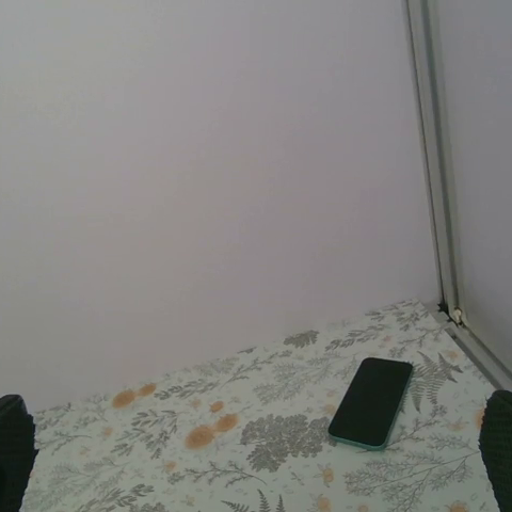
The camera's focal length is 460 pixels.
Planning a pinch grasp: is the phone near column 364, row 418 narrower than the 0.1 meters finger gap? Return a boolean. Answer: true
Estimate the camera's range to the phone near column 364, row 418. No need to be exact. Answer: Roughly 55 centimeters.
